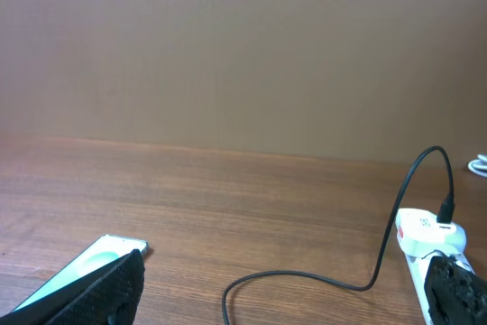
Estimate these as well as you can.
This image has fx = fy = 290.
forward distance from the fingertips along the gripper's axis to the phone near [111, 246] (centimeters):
20.7
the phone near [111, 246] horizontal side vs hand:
left
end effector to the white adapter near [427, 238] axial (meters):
0.191
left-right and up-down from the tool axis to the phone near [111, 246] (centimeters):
left 21.5, down 17.1
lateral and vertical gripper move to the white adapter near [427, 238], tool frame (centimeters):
right 15.8, down 14.3
